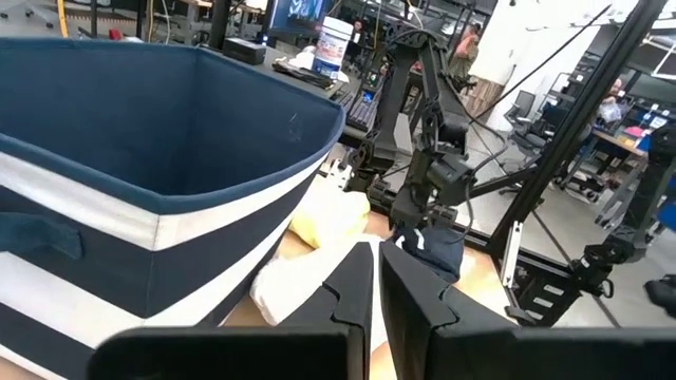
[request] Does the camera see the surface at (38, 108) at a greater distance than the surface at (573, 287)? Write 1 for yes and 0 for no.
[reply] 0
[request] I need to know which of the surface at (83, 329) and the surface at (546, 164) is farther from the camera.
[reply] The surface at (546, 164) is further away.
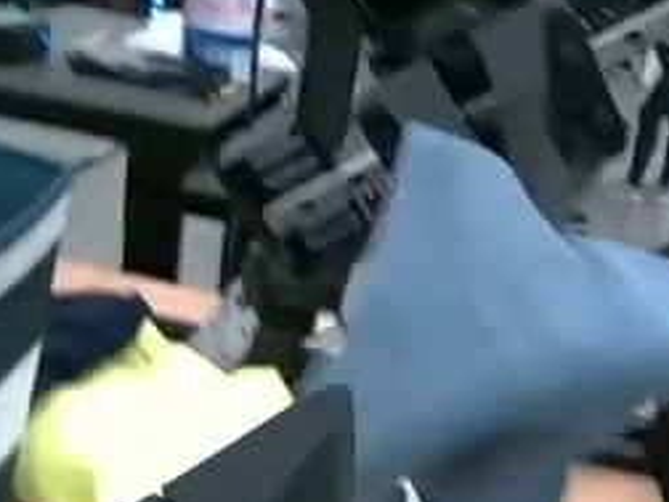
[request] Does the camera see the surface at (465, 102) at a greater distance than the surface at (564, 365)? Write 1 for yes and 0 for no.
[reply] 1
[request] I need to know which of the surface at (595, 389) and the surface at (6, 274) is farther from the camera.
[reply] The surface at (6, 274) is further away.
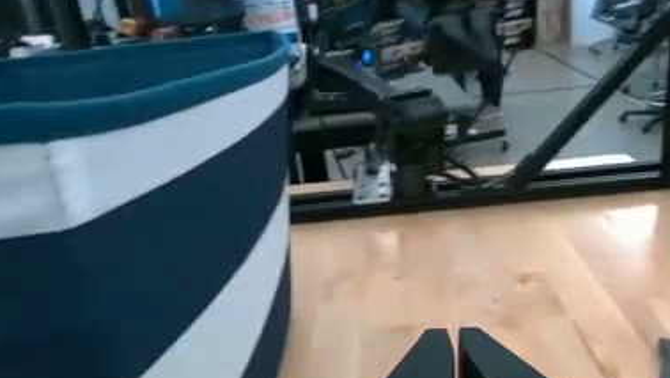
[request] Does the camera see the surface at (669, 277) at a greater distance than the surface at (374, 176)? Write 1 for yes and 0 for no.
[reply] 0
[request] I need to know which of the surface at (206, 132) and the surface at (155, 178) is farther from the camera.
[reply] The surface at (206, 132) is further away.
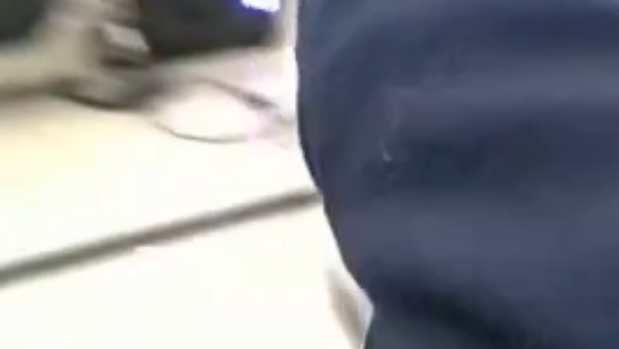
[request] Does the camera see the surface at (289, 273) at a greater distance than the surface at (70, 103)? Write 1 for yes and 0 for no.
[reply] 0
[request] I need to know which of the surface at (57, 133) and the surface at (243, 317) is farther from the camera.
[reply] The surface at (57, 133) is further away.
